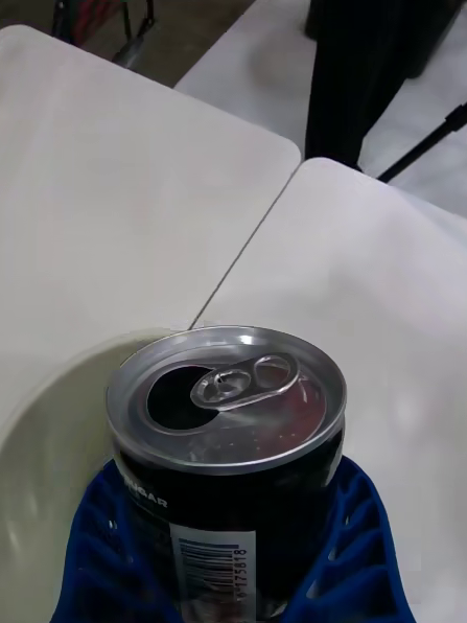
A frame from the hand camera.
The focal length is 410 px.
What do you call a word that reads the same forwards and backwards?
A palindrome
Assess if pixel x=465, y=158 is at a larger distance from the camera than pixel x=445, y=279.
Yes
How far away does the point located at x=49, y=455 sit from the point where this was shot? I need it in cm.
About 28.6 cm
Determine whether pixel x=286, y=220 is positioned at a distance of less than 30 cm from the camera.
No
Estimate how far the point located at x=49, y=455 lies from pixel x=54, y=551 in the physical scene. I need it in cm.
About 6.6 cm
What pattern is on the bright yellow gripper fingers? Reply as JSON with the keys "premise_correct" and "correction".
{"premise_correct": false, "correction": "The gripper fingers are blue, not yellow."}
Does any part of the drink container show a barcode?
Yes, there is a barcode on its side.
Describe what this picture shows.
An opened dark drink can with a silver top is held between blue gripper fingers, with a pale round object beside it and white tabletops behind.
